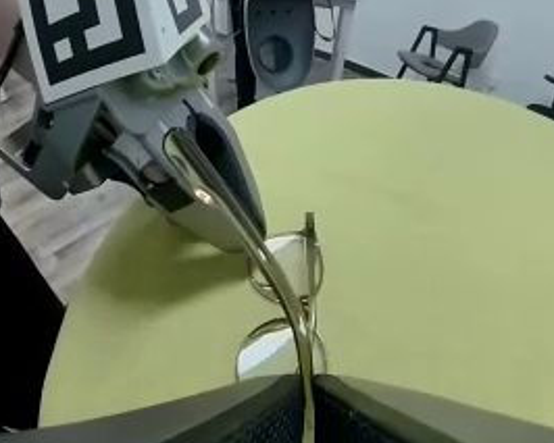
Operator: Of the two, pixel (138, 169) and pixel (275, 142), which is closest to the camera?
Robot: pixel (138, 169)
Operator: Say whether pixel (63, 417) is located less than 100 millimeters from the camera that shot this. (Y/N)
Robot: N
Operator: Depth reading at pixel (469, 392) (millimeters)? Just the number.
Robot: 160
